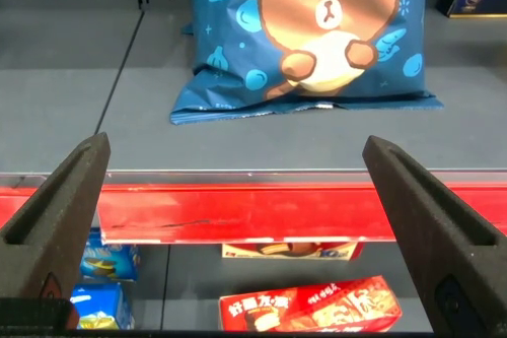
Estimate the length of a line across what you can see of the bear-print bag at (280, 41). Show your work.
Physical size ≈ 15.7 cm
Edges: (196, 47), (423, 33)
Size in the image = √((423 − 196)² + (47 − 33)²) = 227 px
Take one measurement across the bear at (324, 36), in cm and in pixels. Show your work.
Physical size ≈ 7.4 cm
Edges: (267, 36), (378, 36)
Size in the image = 378 − 267 = 111 px
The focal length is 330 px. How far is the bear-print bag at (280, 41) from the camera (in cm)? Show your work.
Distance = focal length × physical size ÷ size in the image = 330 × 15.7 ÷ 227 = 22.8 cm
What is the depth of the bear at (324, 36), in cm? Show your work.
Distance = focal length × physical size ÷ size in the image = 330 × 7.4 ÷ 111 = 22.0 cm
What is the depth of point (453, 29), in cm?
37.8
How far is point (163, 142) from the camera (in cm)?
23.1
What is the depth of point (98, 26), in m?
0.37
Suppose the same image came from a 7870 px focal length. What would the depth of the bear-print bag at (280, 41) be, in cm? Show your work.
Distance = focal length × physical size ÷ size in the image = 7870 × 15.7 ÷ 227 = 544.3 cm
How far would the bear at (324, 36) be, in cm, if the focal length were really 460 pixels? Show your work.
Distance = focal length × physical size ÷ size in the image = 460 × 7.4 ÷ 111 = 30.7 cm
